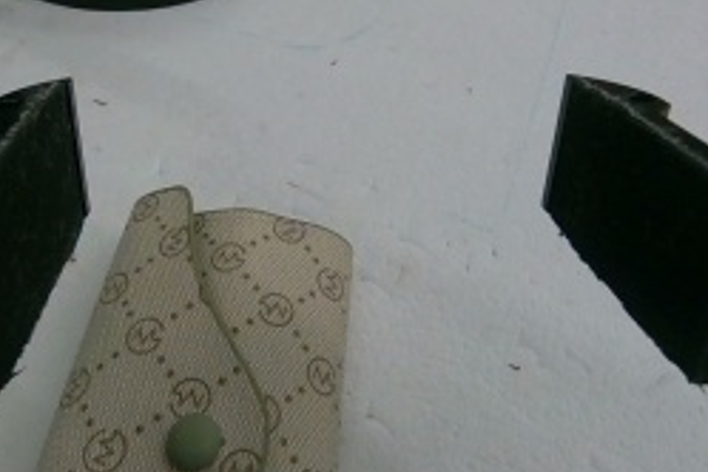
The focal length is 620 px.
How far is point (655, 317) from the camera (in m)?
0.085
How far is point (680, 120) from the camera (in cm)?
22.6
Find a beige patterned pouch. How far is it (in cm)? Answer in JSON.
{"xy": [220, 373], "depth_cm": 12.8}
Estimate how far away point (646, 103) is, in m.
0.094
